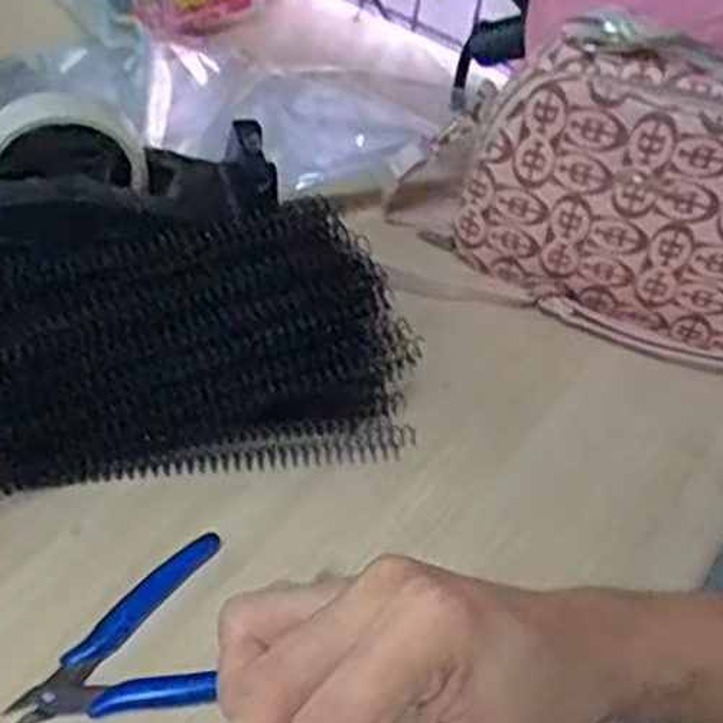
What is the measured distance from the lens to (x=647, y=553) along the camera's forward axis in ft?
1.801

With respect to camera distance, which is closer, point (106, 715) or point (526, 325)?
point (106, 715)

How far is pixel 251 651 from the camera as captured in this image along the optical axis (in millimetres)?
277

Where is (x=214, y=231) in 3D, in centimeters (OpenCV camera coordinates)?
(-8.1, -7.1, 56.9)

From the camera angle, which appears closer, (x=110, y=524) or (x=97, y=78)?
(x=110, y=524)

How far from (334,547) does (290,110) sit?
0.375 metres

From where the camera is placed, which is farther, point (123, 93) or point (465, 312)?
point (123, 93)

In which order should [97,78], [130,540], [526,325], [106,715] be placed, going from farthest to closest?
[97,78] → [526,325] → [130,540] → [106,715]

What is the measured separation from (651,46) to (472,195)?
0.428ft

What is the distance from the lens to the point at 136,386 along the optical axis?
1.751 feet

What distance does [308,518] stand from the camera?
0.523 meters

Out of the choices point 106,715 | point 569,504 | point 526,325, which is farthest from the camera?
point 526,325

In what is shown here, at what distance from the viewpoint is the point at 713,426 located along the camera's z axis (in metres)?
0.607

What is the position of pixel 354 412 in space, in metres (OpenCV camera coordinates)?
(-0.004, 0.028, 0.553)

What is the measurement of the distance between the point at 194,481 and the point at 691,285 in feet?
1.046

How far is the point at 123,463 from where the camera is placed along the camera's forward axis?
52.6cm

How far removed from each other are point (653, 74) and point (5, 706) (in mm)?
463

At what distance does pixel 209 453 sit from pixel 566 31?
0.320 m

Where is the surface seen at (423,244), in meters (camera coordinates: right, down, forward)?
(0.041, -0.077, 0.693)

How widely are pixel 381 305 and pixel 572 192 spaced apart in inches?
5.47

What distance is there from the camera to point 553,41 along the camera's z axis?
2.010ft

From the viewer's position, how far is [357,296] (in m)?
0.554

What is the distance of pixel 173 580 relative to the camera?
0.485m
